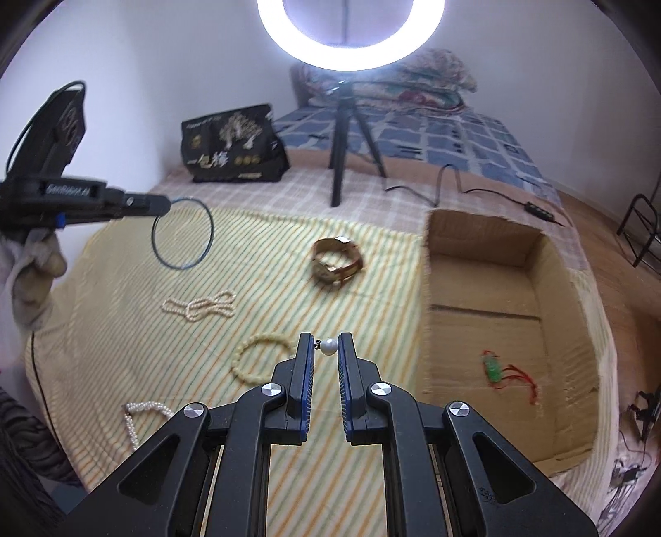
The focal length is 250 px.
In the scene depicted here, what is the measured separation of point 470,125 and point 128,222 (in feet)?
4.006

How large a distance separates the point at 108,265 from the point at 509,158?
106.3 centimetres

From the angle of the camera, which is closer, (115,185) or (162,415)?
(162,415)

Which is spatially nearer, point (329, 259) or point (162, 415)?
point (162, 415)

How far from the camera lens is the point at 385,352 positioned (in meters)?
0.218

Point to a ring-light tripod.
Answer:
[343, 136]

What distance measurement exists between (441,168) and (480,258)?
10.87 inches

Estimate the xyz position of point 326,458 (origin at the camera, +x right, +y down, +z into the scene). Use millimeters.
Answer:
(1, 144, 161)

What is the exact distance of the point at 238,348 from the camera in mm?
230

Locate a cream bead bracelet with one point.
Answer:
(258, 357)

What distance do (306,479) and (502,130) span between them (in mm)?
1350

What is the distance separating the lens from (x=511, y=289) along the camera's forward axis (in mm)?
239

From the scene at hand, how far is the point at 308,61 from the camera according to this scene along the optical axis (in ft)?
0.904

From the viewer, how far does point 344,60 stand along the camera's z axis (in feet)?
0.849

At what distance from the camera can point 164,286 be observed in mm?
293

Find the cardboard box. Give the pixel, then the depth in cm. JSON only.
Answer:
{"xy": [438, 256], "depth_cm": 28.2}

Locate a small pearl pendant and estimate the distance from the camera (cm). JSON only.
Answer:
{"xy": [329, 346], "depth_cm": 12.2}

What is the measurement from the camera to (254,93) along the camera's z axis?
73.7cm

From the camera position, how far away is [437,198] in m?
0.381

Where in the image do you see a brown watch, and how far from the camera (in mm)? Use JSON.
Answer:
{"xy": [337, 264], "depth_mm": 296}

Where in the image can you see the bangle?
(182, 234)

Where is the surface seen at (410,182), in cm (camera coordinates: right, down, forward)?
(15.3, -16.4, 41.8)

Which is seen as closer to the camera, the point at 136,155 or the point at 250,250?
the point at 250,250
